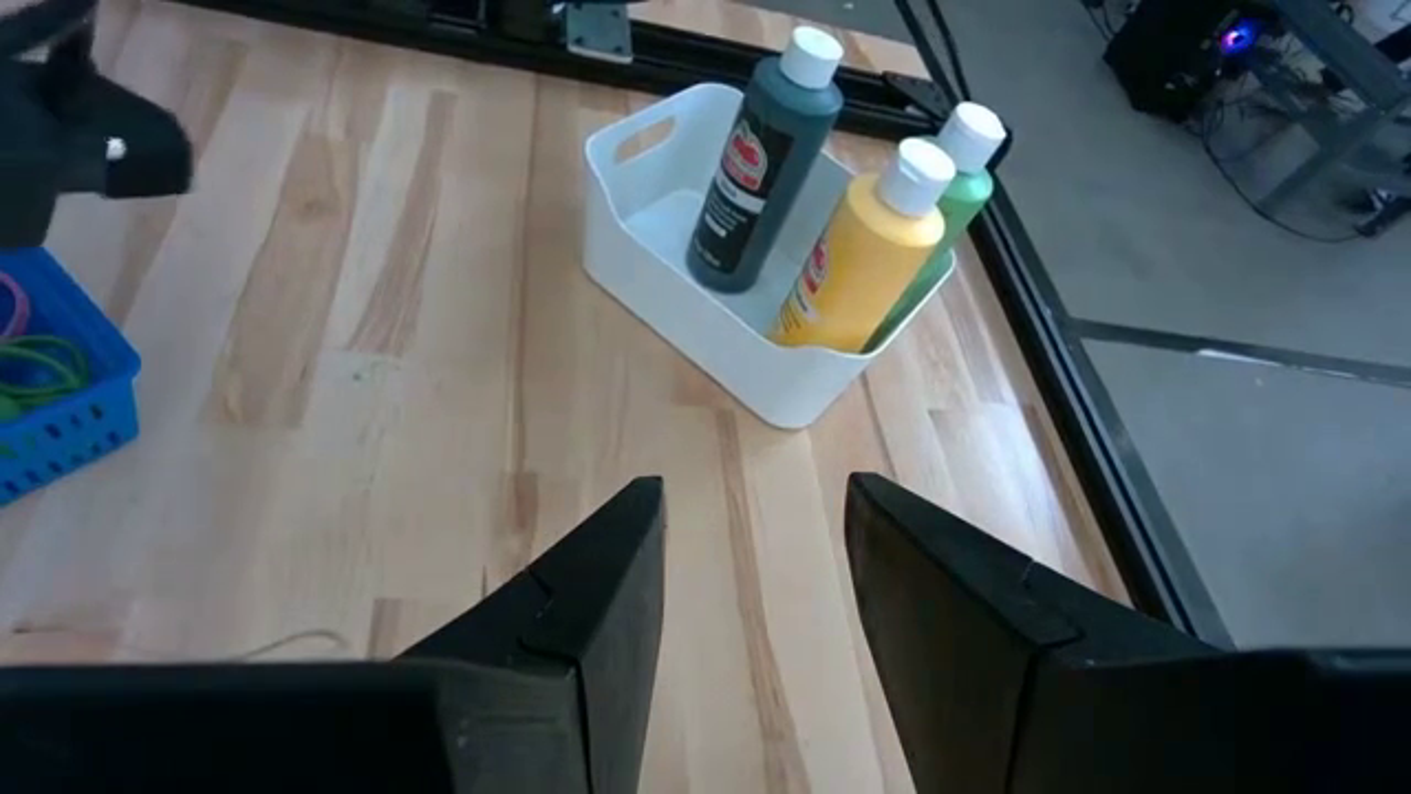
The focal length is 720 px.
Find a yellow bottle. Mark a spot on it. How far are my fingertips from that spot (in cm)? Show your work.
Where the fingertips would meet: pixel (771, 518), depth ≈ 10.9 cm
Yellow bottle: pixel (885, 230), depth ≈ 30.7 cm
Ahead = object depth - fingertip depth = 30.7 - 10.9 = 19.8 cm
Right of the fingertips ≈ 6.8 cm
Down from the fingertips ≈ -8.9 cm
Straight-line distance = √(ahead² + right² + down²) = √(19.8² + 6.8² + (-8.9)²) = 22.7 cm
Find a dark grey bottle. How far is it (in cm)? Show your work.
Location: (790, 106)
Opposite edges: (729, 141), (803, 178)
Apparent size = √((803 - 729)² + (178 - 141)²) = 83 px
True size ≈ 4.5 cm
Depth = focal length · true size / apparent size = 720 · 4.5 / 83 = 39.0 cm
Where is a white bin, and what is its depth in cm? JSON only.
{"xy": [785, 382], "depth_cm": 38.1}
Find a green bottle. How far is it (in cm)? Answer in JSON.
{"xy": [973, 133], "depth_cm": 34.2}
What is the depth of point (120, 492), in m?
0.297
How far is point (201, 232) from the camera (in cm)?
38.1
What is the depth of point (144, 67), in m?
0.438
